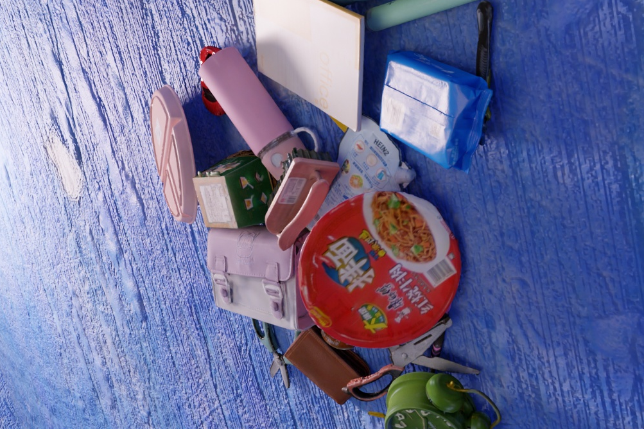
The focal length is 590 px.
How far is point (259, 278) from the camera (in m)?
0.853
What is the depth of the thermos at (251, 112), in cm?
81.4
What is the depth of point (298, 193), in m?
0.739
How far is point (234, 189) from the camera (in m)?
0.819
